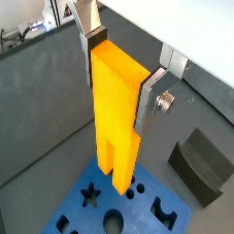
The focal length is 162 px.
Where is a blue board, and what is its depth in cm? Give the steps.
Location: (76, 222)
Opposite edges: (57, 210), (190, 210)
Apparent size = 190 - 57 = 133 px
Real size ≈ 28.3 cm
Distance = focal length × real size / apparent size = 162 × 28.3 / 133 = 34.5 cm
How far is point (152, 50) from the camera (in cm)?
56.3
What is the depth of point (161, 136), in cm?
47.9
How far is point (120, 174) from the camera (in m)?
0.21
